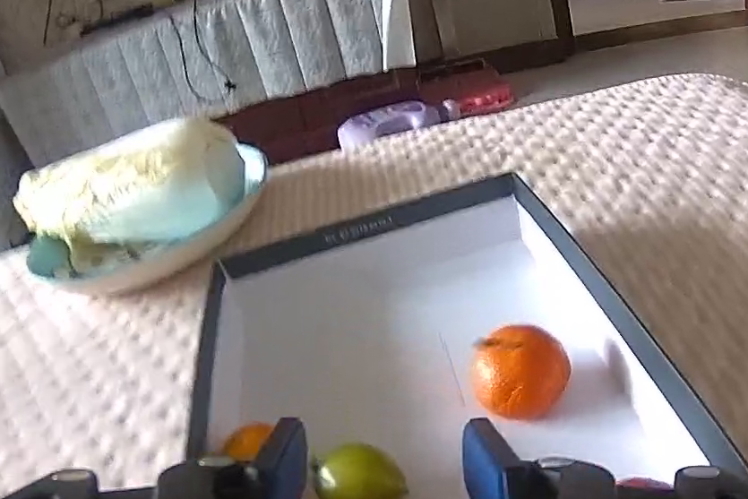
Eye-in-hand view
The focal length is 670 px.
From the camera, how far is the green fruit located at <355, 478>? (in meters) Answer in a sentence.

From the lens, the green fruit located at <355, 478> is about 0.224 m away.

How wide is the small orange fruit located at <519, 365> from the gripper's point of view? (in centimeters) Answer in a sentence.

In reality, the small orange fruit located at <519, 365> is 3.9 cm wide.

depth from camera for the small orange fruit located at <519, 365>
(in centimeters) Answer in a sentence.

The depth of the small orange fruit located at <519, 365> is 24.7 cm.

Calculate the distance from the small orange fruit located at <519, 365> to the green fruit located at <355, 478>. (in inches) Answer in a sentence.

From the small orange fruit located at <519, 365> to the green fruit located at <355, 478> it is 3.0 in.

